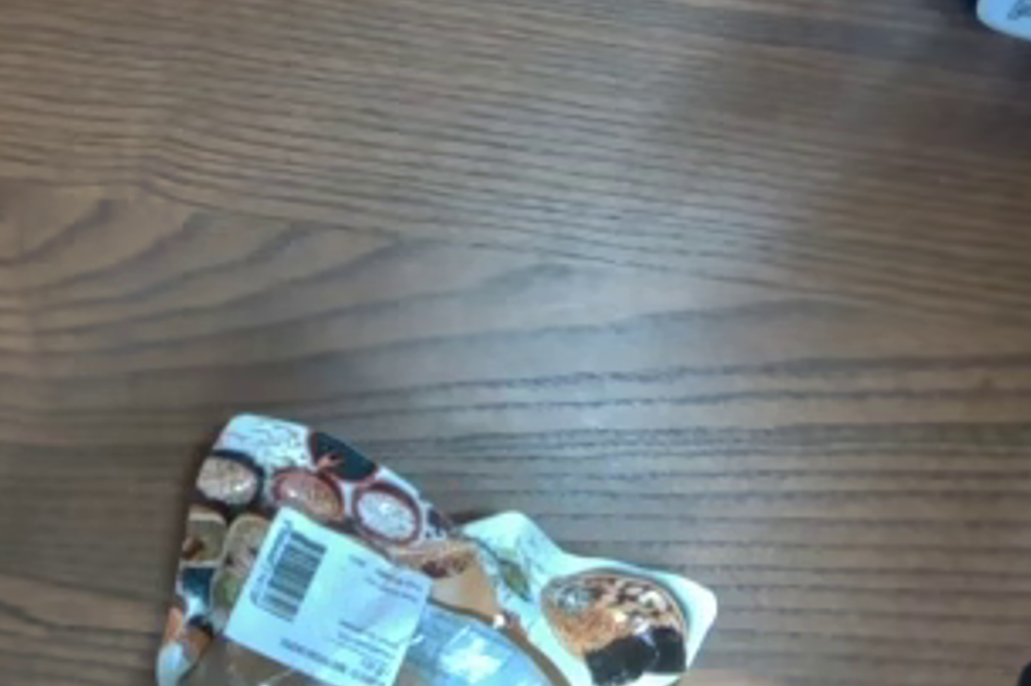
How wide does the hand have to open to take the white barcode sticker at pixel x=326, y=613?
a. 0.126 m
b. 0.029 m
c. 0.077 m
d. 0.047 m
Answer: d. 0.047 m
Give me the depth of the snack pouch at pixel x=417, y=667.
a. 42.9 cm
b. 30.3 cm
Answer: b. 30.3 cm
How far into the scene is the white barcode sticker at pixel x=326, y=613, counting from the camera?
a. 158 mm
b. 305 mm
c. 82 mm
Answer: b. 305 mm
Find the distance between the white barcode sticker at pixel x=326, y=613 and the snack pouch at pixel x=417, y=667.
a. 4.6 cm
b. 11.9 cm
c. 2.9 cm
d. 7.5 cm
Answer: c. 2.9 cm
